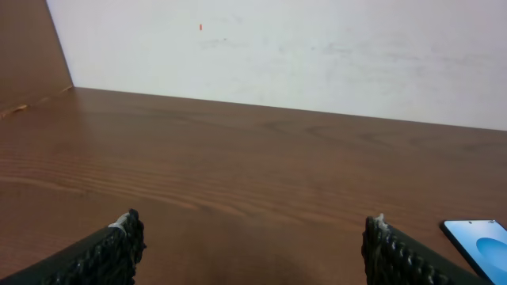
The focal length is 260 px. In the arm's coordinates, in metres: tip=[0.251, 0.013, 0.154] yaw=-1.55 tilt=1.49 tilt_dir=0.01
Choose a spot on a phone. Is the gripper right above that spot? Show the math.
Phone: at (478, 237)
Spot straight below the gripper: below the image
Error right in the image ≈ 0.273 m
Error up in the image ≈ 0.138 m
Image right, in the arm's axes = (cos(yaw), sin(yaw)) = (cos(-1.55), sin(-1.55)) = (0.021, -1.000)
Image up, in the arm's axes = (-sin(yaw), cos(yaw)) = (1.000, 0.021)
Move = error right × image right + error up × image up = 0.273 × (0.021, -1.000) + 0.138 × (1.000, 0.021) = (0.144, -0.270) m
Goal = tip + move = (0.251, 0.013) + (0.144, -0.270) = (0.395, -0.257) m
Distance to move = √(0.144² + (-0.270)²) = 0.306 m
Lined up (within 0.02 m)? 0.306 ≥ 0.02, so no
